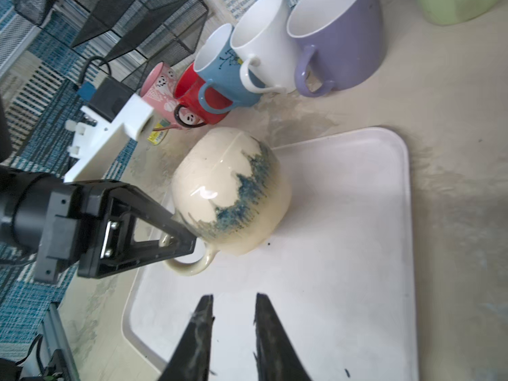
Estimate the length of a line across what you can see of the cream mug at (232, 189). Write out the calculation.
Physical size ≈ 13.4 cm
Opposite edges: (175, 270), (264, 144)
Size in the image = √((264 − 175)² + (270 − 144)²) = 154 px
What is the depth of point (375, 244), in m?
0.187
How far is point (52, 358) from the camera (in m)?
0.484
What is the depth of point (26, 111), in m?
0.623
